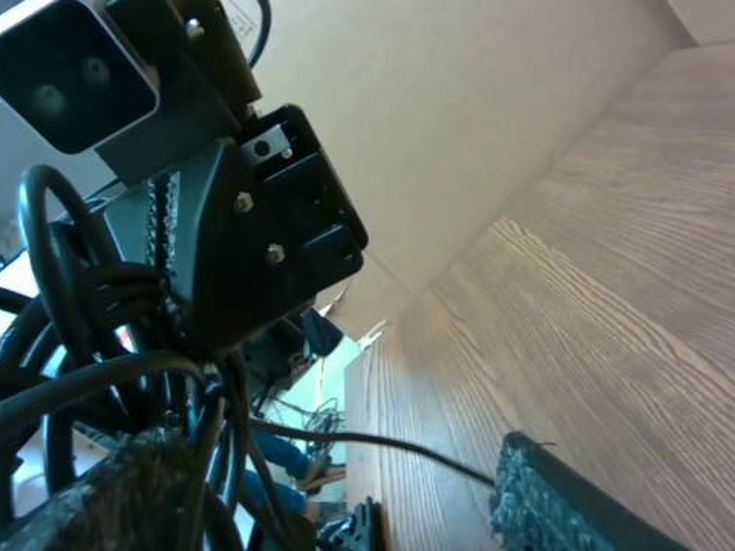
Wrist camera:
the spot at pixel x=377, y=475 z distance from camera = 65.8 cm
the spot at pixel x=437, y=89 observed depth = 86.3 cm
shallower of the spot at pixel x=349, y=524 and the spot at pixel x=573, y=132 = The spot at pixel x=349, y=524
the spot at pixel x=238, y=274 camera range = 16.1 cm
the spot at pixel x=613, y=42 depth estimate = 85.6 cm
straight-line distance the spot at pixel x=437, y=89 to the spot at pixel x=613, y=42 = 30.6 cm
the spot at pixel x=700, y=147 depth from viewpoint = 60.7 cm
